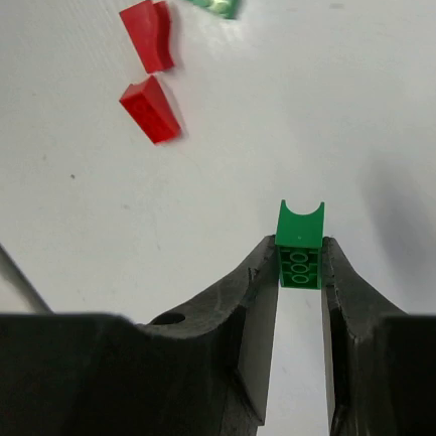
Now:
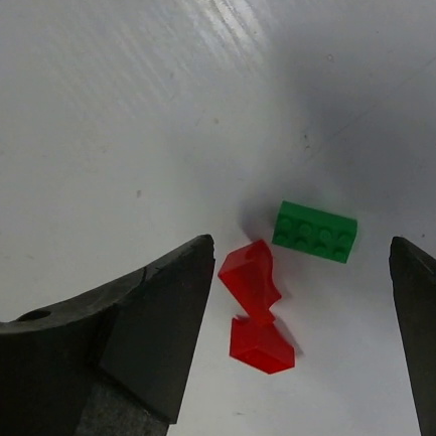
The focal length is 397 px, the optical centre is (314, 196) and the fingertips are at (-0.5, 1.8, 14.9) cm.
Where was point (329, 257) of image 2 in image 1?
[213, 11]
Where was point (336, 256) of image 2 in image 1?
[219, 10]
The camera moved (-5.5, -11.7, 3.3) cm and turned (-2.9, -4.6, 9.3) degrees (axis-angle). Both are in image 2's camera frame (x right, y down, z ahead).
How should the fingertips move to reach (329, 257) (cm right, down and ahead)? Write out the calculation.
Match in image 1: (213, 11)
Lens distortion: small
With the camera's turn undone = (213, 11) rotated by (2.9, 4.6, -9.3) degrees = (214, 7)
Shift in y = 7 - 257 = -250 px
Pixels from centre = 7 - 196 = -189 px
Depth = (focal length * move down - pixels from centre * move ahead) / shift = (397 * (-11.7) - (-189) * 3.3) / (-250) = (-4644.9 - (-623.7)) / (-250) = -4021.2 / (-250) = 16.1 cm
Right of the camera = (x - centre x) * depth / focal length = (329 - 314) * 16.1 / 397 = 0.6 cm
Down from the camera = (y - centre y) * depth / focal length = (257 - 196) * 16.1 / 397 = 2.5 cm
Offset = (right, down, depth) - fingertips = (0.6, 2.5, 16.1) - (-0.5, 1.8, 14.9) = (1.1, 0.7, 1.2) cm
Between the fingers? maybe
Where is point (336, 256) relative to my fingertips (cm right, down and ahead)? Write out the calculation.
Match in image 1: (219, 10)
Lens distortion: small
With the camera's turn undone = (219, 10) rotated by (2.9, 4.6, -9.3) degrees = (220, 4)
Shift in y = 4 - 256 = -252 px
Pixels from centre = 4 - 196 = -192 px
Depth = (focal length * move down - pixels from centre * move ahead) / shift = (397 * (-11.7) - (-192) * 3.3) / (-252) = (-4644.9 - (-633.6)) / (-252) = -4011.3 / (-252) = 15.9 cm
Right of the camera = (x - centre x) * depth / focal length = (336 - 314) * 15.9 / 397 = 0.9 cm
Down from the camera = (y - centre y) * depth / focal length = (256 - 196) * 15.9 / 397 = 2.4 cm
Offset = (right, down, depth) - fingertips = (0.9, 2.4, 15.9) - (-0.5, 1.8, 14.9) = (1.4, 0.6, 1.0) cm
Between the fingers? maybe
